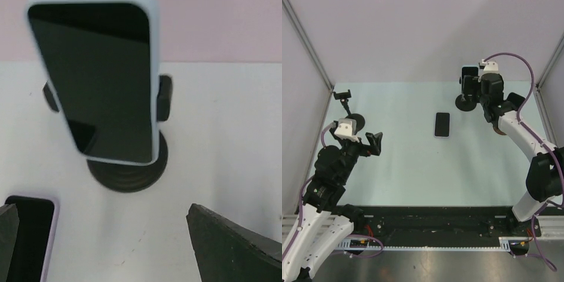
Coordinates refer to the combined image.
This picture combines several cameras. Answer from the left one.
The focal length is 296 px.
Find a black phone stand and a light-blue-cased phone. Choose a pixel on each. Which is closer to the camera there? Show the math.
Black phone stand: pixel (127, 172), depth ~ 39.1 cm
Light-blue-cased phone: pixel (98, 77), depth ~ 18.6 cm
Compare the depths: 18.6 < 39.1
Closer to the camera: light-blue-cased phone
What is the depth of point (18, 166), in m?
0.42
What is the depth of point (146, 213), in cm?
38.4
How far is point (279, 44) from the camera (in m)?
0.41
